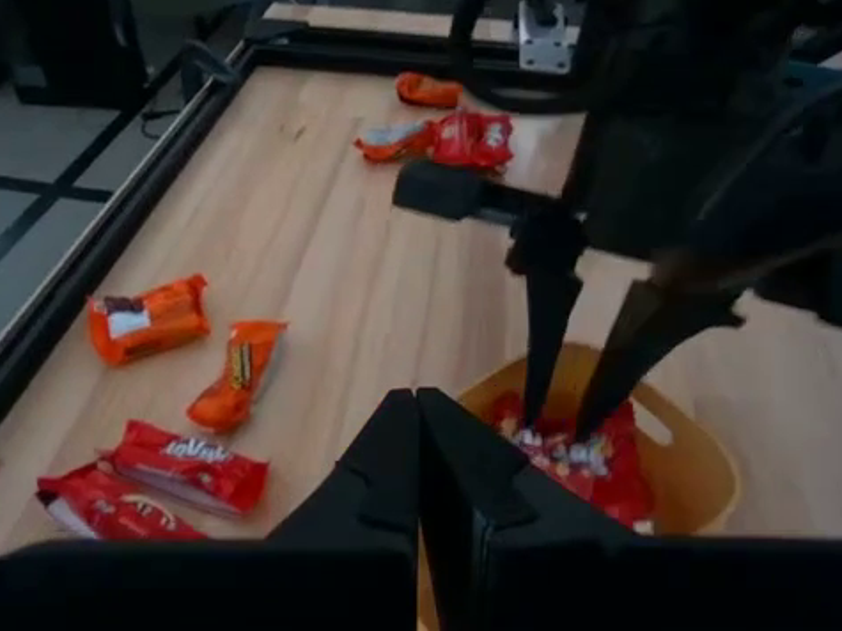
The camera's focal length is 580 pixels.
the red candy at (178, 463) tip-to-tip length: 0.078 m
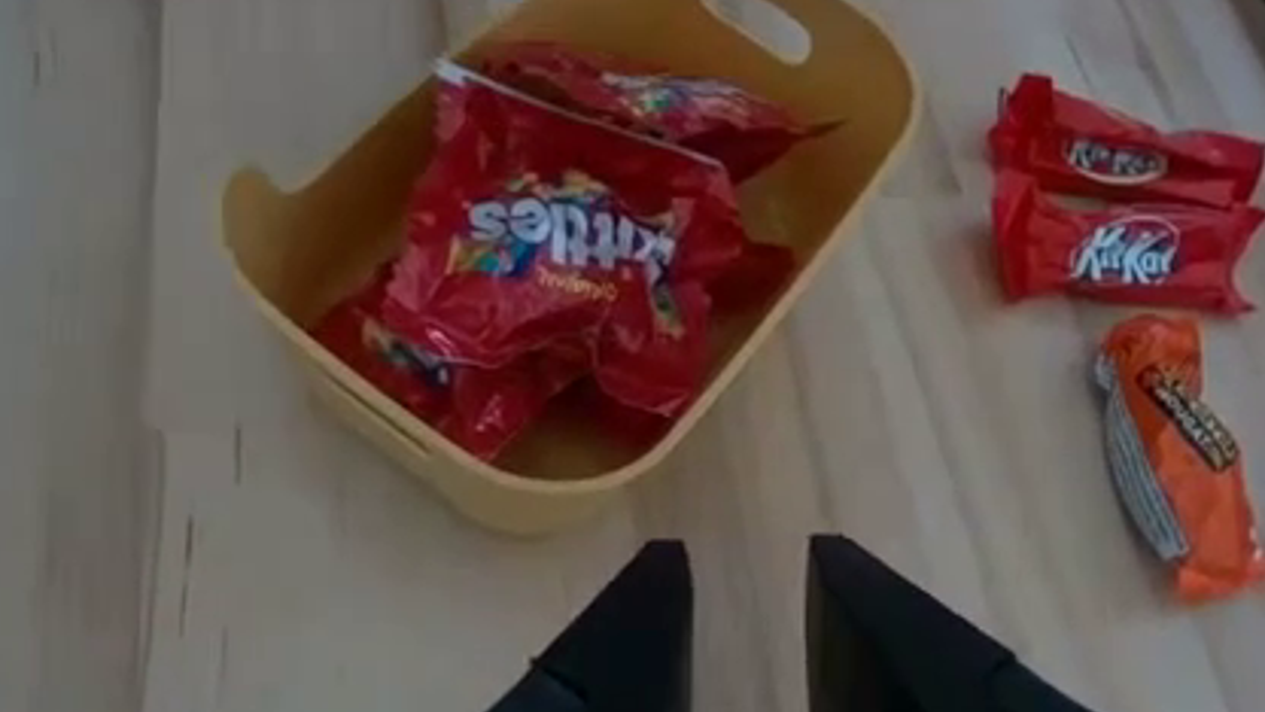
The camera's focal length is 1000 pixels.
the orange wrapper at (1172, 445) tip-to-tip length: 0.076 m
